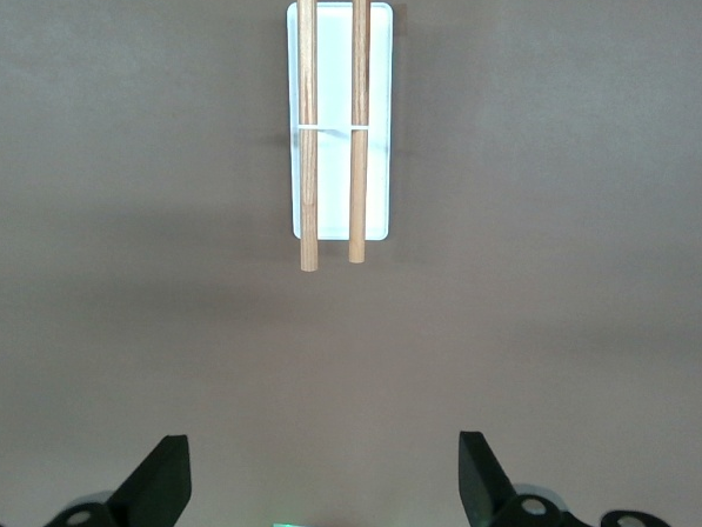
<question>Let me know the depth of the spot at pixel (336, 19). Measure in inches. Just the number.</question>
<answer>17.8</answer>
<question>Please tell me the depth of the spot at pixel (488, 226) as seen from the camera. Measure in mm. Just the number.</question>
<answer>508</answer>
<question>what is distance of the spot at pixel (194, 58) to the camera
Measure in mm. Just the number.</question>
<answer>474</answer>
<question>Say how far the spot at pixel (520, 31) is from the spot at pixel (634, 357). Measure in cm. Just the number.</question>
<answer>39.6</answer>
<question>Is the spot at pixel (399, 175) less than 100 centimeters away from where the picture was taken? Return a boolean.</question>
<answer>True</answer>
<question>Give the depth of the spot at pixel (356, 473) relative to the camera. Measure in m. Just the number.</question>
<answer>0.595</answer>
